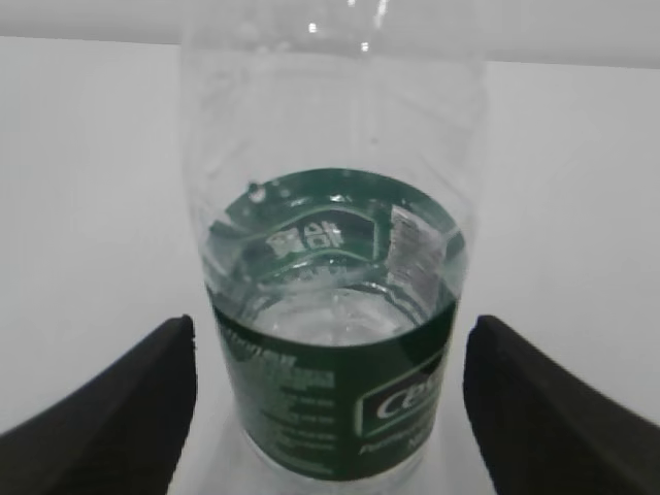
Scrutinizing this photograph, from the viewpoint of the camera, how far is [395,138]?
30.5 centimetres

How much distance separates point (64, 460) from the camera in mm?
67

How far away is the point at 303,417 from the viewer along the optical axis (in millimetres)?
109

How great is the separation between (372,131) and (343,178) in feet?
0.205

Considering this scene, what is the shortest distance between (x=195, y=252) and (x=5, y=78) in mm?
258

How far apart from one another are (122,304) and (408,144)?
0.179m

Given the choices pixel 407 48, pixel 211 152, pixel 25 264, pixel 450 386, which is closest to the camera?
pixel 450 386

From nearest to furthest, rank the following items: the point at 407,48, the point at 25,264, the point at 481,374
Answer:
1. the point at 481,374
2. the point at 25,264
3. the point at 407,48

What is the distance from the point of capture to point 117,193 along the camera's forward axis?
0.269 m

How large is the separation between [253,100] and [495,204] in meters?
0.181

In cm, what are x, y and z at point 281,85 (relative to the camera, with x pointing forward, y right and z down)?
(36.4, -3.7, -10.3)

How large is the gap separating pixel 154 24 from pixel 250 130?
0.190 metres

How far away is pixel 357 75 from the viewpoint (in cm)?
37.3

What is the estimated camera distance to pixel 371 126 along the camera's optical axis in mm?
317

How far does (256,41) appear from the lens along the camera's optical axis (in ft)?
1.397

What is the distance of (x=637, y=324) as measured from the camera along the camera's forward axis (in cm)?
19.8

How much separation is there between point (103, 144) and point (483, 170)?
0.730 feet

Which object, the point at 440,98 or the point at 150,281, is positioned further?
the point at 440,98

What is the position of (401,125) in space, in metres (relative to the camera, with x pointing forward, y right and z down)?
(0.318, 0.044, -0.065)

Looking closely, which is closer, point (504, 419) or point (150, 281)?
point (504, 419)

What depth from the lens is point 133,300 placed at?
0.694ft

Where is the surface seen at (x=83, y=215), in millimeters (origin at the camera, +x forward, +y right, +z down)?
(255, -125, -7)

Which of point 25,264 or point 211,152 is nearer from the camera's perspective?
point 25,264
